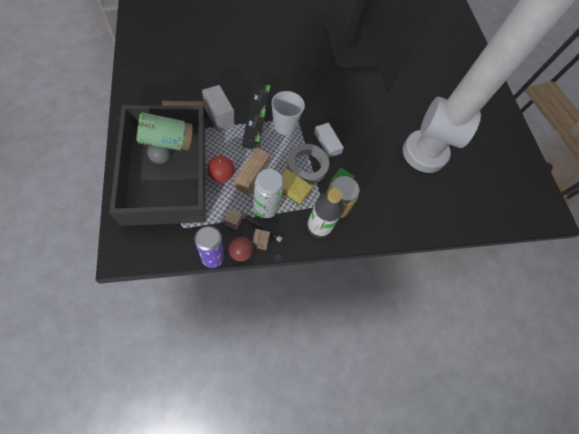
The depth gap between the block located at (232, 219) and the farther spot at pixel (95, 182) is 677 millimetres.
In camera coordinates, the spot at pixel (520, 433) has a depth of 1328 millimetres.
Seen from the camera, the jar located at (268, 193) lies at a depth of 784 millimetres.
